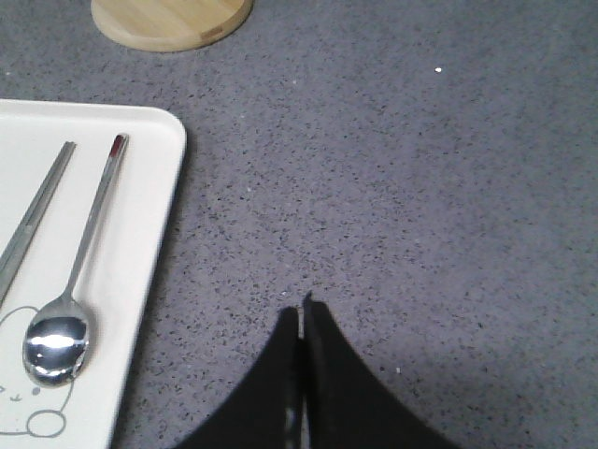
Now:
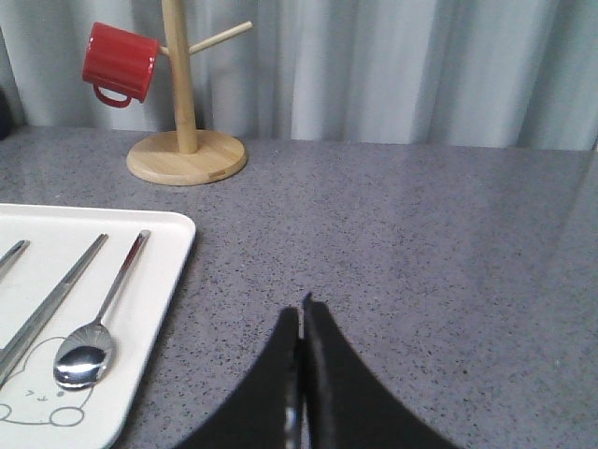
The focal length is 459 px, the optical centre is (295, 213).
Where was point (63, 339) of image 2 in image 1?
[32, 310]
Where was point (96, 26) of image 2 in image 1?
out of view
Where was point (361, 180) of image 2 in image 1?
[407, 36]
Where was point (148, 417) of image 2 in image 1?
[140, 421]
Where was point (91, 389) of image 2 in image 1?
[71, 384]
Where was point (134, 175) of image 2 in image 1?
[102, 34]
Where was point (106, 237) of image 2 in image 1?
[74, 146]
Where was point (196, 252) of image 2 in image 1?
[189, 167]
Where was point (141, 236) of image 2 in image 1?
[117, 145]
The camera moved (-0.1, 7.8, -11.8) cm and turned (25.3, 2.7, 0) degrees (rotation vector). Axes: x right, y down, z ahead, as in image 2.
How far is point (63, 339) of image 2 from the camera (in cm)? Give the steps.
In image 1: (32, 310)
Lens distortion: small
With the camera's turn undone = (32, 310) rotated by (-25.3, -2.7, 0) degrees = (-64, 570)
Disparity in y = 570 - 339 = 231 px
Pixels from centre = 570 - 213 = 357 px
Depth = (focal length * move down - pixels from centre * move ahead) / disparity = (459 * 7.8 - 357 * (-11.8)) / 231 = (3580.2 - (-4212.6)) / 231 = 7792.8 / 231 = 33.7 cm
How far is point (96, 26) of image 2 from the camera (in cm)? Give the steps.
In image 1: out of view, so can't triangulate
Depth by eye: about 49.0 cm
